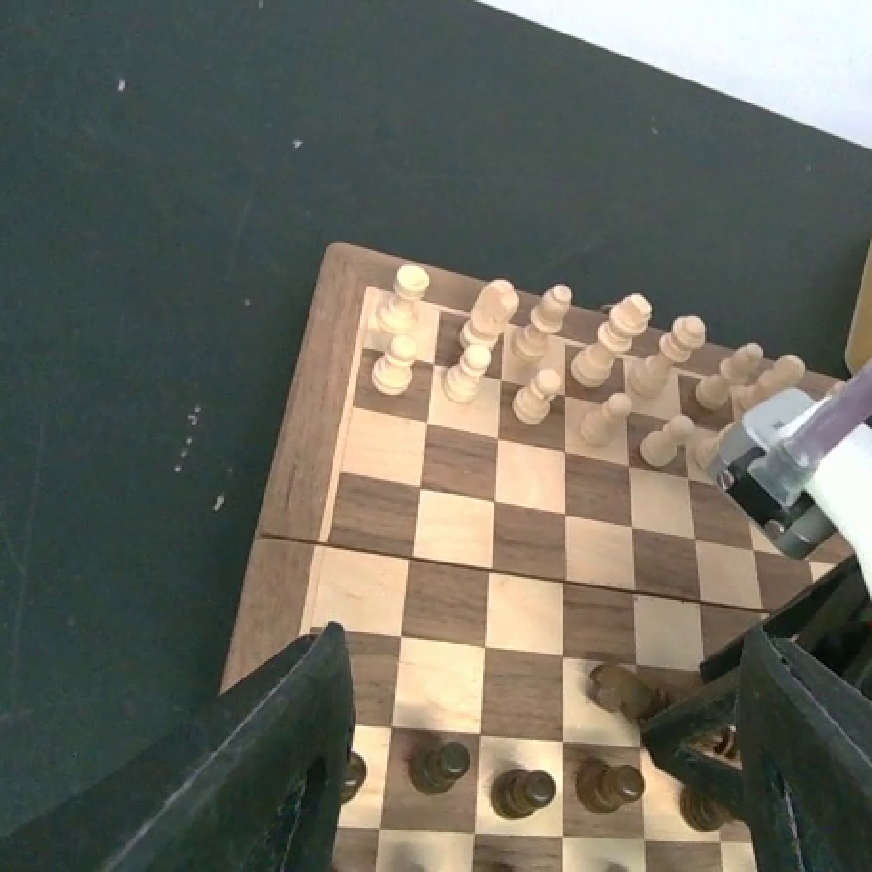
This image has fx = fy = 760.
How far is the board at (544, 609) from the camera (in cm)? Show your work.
Real size ≈ 18.0 cm
Edges: (257, 535), (710, 652)
Apparent size = √((710 − 257)² + (652 − 535)²) = 468 px
Depth = focal length × real size / apparent size = 760 × 18.0 / 468 = 29.2 cm
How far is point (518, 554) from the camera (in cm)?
29.3
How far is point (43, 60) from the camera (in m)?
0.356
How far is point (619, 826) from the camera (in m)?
0.256
